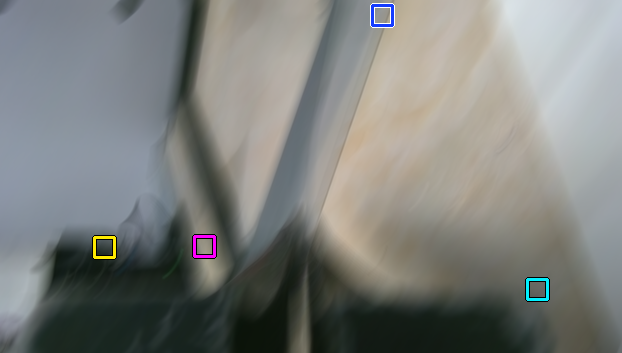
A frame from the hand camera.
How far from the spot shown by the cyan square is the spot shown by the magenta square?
34.9 cm.

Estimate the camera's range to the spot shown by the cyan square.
9.4 cm.

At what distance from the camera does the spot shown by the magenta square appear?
38.5 cm.

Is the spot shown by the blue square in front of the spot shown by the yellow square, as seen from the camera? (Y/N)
Y.

